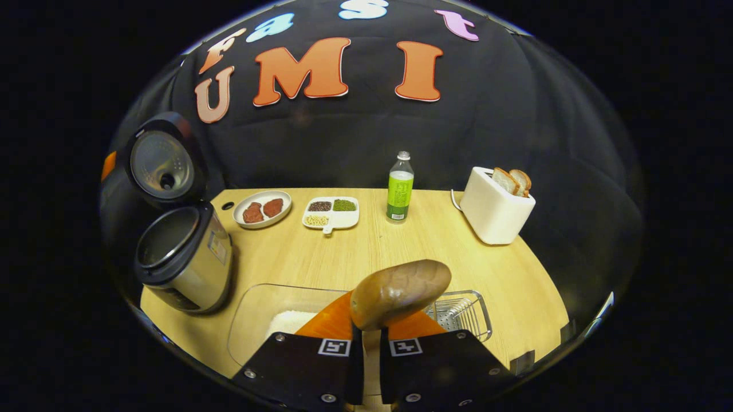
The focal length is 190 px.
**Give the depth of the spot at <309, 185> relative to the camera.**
approx. 726 mm

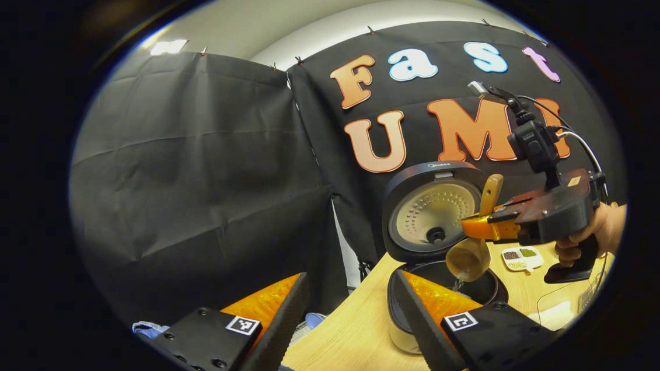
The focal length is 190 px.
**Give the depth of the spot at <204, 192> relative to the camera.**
approx. 528 mm

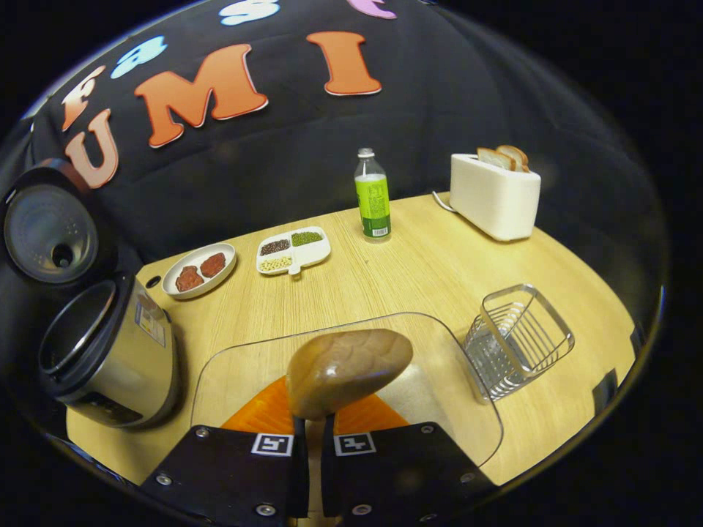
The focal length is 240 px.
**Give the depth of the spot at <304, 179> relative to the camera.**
approx. 624 mm

